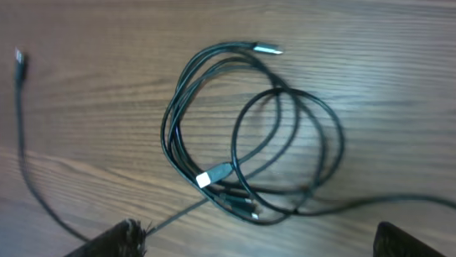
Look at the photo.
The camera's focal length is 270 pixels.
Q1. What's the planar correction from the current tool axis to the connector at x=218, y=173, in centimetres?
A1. left: 5.0 centimetres and down: 9.0 centimetres

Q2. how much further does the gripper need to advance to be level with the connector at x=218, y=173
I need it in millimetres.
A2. 180 millimetres

